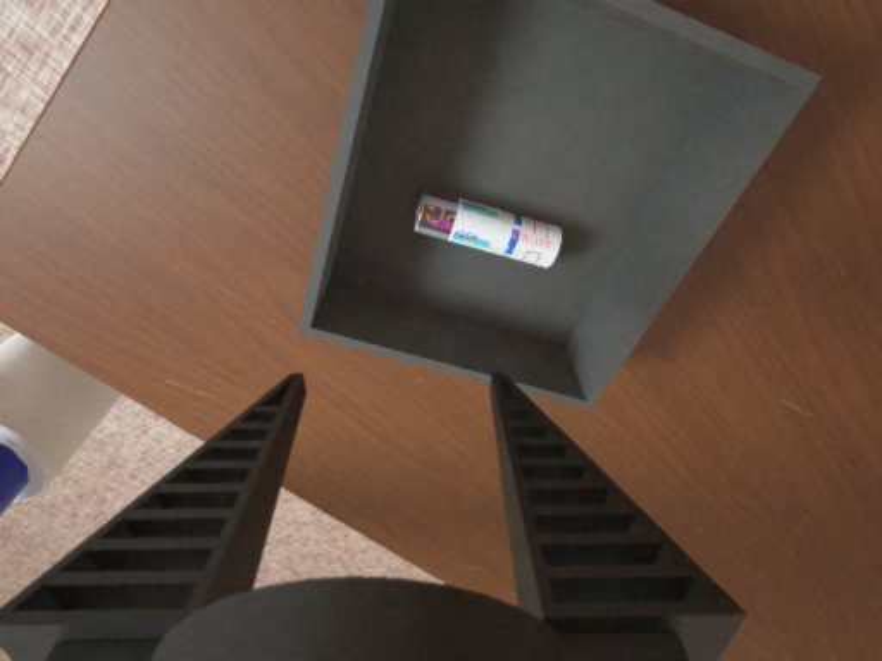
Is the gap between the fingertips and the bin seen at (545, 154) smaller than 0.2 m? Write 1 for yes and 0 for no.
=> 1
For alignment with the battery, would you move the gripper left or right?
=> right
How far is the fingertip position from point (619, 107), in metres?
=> 0.166
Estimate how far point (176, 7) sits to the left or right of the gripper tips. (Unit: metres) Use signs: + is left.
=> 0.094
